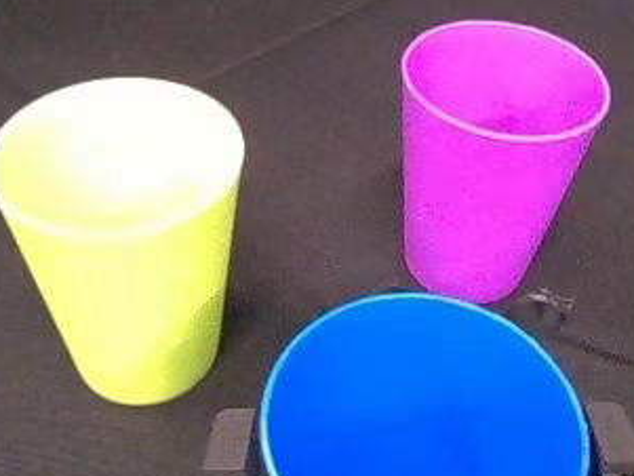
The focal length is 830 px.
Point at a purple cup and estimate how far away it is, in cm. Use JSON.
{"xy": [500, 159], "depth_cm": 23.6}
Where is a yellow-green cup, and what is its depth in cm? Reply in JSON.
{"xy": [121, 243], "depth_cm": 18.9}
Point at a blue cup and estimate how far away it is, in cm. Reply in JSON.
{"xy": [422, 390], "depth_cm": 18.8}
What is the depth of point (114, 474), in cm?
23.2
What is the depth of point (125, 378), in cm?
23.8
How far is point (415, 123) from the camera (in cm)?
24.9
